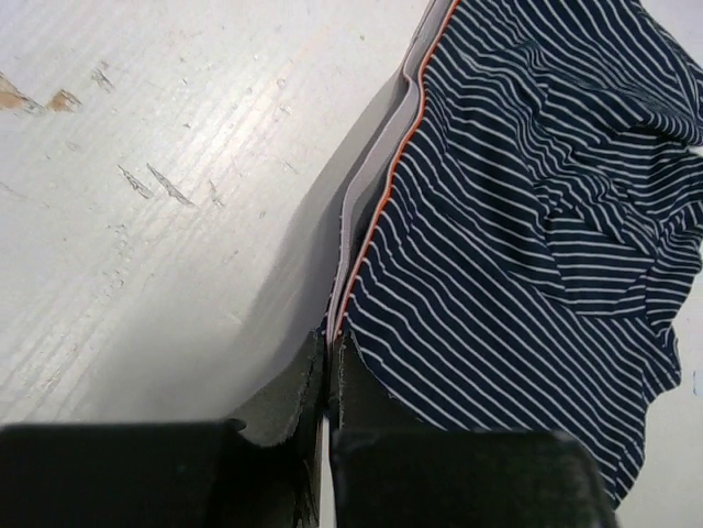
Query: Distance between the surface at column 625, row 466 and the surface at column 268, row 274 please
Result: They're about 223 millimetres apart.
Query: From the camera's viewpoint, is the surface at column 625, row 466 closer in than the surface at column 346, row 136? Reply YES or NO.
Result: NO
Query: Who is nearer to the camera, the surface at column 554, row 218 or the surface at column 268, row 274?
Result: The surface at column 268, row 274 is closer.
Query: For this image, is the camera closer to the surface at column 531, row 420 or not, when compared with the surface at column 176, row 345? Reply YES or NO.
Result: NO
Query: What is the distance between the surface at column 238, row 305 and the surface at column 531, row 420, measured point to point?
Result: Somewhere around 152 millimetres.
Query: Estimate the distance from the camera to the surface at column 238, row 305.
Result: 159 millimetres or so.
